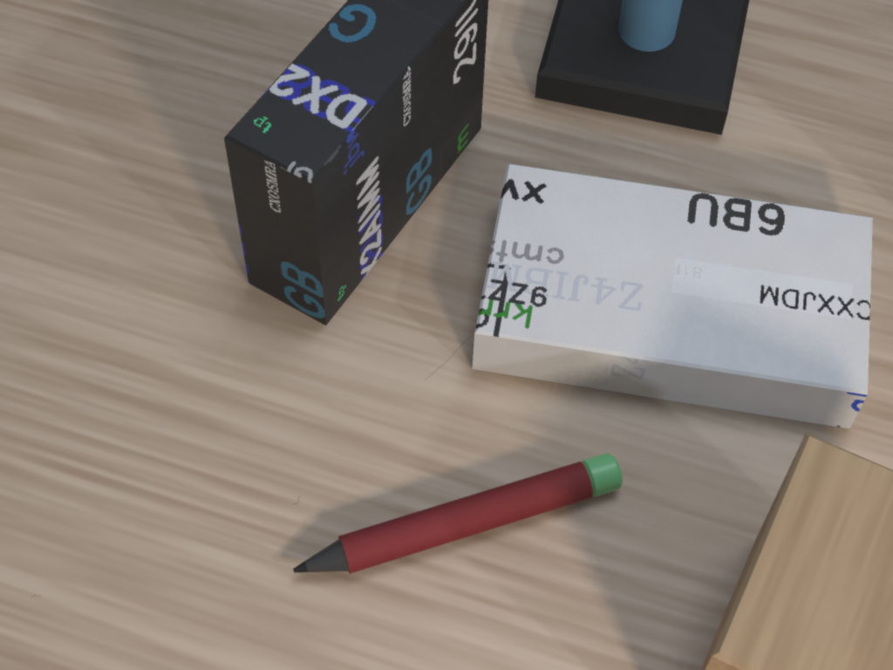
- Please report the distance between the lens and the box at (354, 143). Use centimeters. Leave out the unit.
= 39.3
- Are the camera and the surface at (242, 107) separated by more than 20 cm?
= Yes.
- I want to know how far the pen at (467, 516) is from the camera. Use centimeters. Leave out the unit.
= 39.8
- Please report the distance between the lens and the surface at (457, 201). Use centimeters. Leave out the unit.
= 46.4
